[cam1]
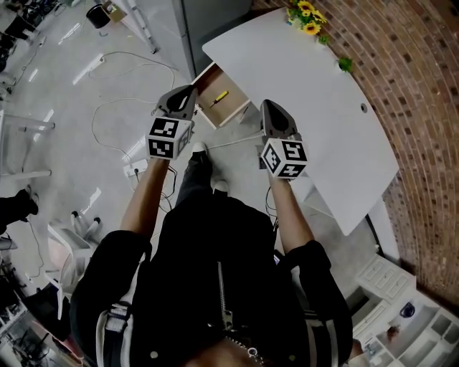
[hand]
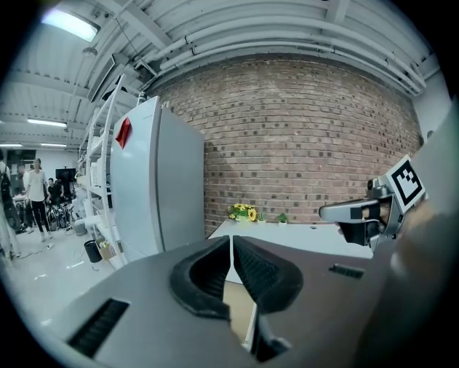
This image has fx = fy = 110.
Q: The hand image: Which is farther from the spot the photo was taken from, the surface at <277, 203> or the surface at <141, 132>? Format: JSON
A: {"value": "surface at <277, 203>"}
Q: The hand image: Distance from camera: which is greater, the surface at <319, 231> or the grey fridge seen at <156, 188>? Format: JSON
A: {"value": "surface at <319, 231>"}
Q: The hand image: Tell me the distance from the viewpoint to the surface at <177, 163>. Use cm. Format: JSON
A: {"value_cm": 59.7}
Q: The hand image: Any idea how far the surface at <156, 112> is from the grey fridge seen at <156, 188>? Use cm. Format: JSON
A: {"value_cm": 35.9}
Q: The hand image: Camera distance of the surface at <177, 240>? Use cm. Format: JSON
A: {"value_cm": 60.1}
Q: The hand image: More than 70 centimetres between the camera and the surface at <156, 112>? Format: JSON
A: {"value": false}
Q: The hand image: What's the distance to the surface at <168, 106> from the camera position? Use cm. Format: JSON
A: {"value_cm": 99.8}
